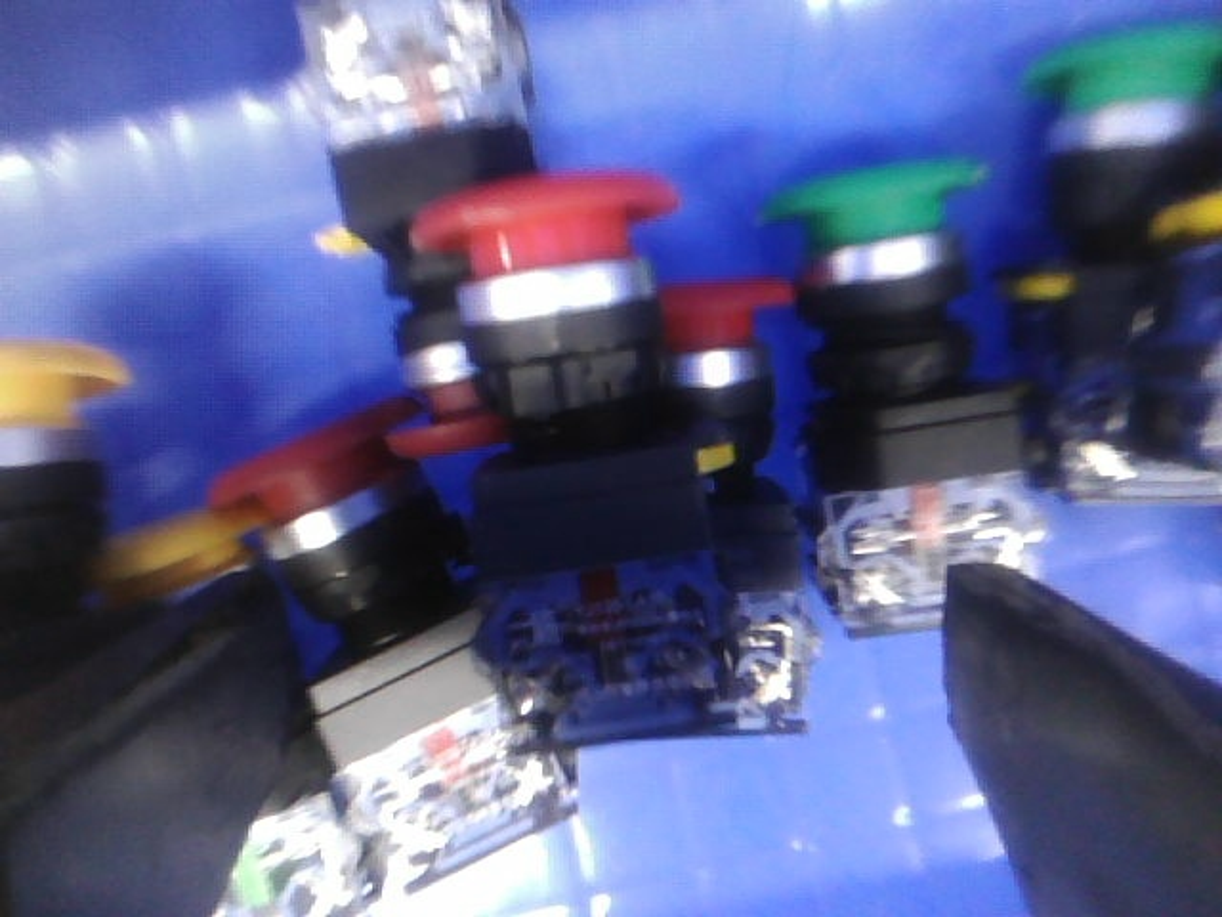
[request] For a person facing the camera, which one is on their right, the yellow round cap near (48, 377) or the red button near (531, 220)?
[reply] The yellow round cap.
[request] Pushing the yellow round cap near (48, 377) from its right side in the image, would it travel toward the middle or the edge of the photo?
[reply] The edge.
